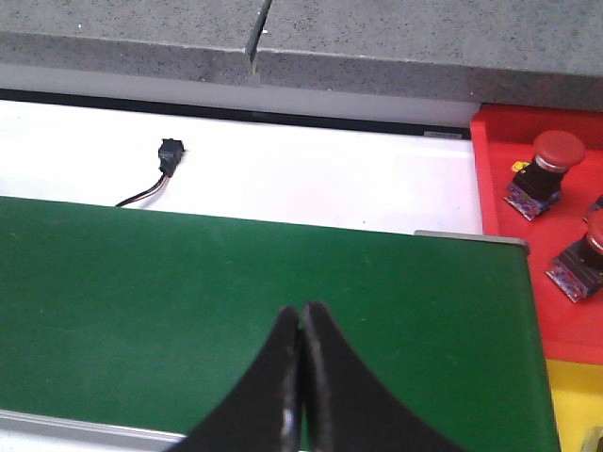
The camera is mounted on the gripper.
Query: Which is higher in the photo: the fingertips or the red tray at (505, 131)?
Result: the red tray at (505, 131)
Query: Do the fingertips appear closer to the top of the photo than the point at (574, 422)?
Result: yes
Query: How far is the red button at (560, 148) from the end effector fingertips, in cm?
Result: 32.8 cm
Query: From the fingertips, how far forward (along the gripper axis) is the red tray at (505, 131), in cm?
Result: 36.2 cm
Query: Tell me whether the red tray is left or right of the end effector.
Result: right
